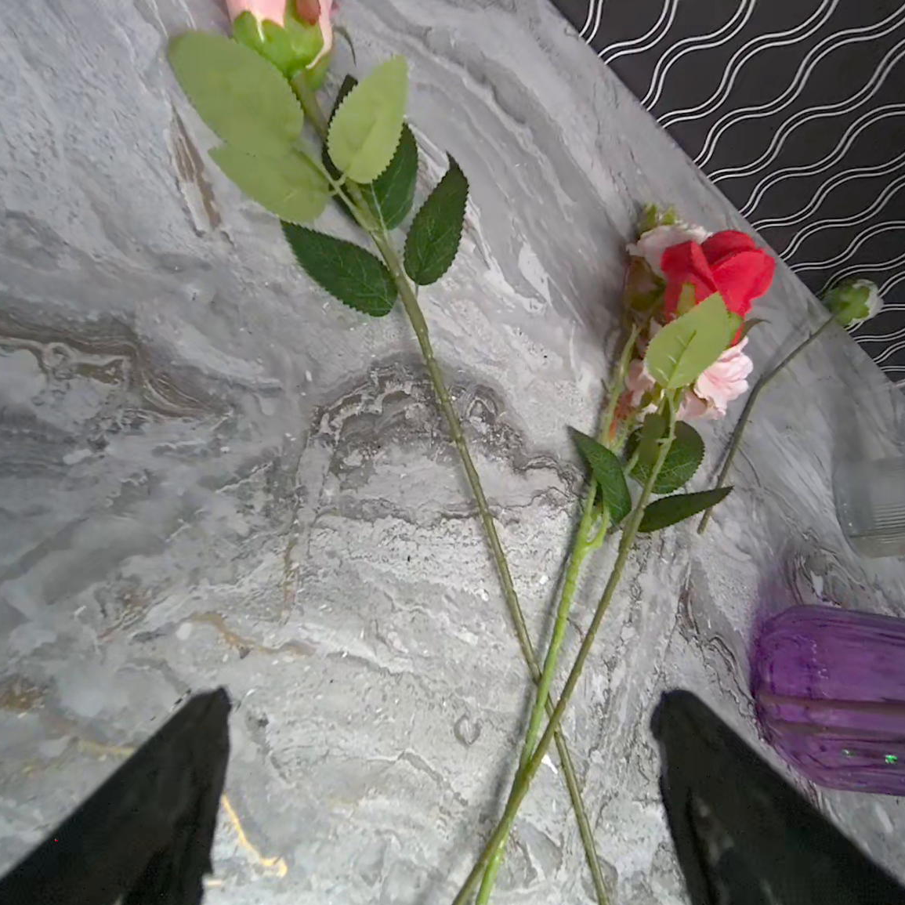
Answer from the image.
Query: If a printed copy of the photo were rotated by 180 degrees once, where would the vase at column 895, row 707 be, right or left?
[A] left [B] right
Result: [A]
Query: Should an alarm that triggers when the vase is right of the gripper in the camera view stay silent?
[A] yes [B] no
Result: [B]
